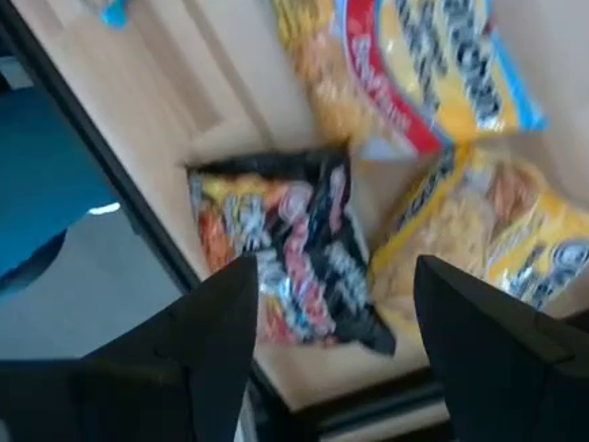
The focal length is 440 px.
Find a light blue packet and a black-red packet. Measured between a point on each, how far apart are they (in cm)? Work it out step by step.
Light blue packet: pixel (422, 40), depth ~ 20.7 cm
Black-red packet: pixel (290, 255), depth ~ 25.4 cm
Difference across the image ~ 12.5 cm
Depth difference = 25.4 - 20.7 = 4.7 cm
Total distance = sqrt(difference across the image**2 + depth difference**2) = sqrt(12.5**2 + 4.7**2) = 13.4 cm
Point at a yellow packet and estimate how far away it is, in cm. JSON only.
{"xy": [510, 240], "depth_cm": 24.4}
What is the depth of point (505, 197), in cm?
23.5
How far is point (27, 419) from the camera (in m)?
0.035
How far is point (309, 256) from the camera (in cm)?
24.9
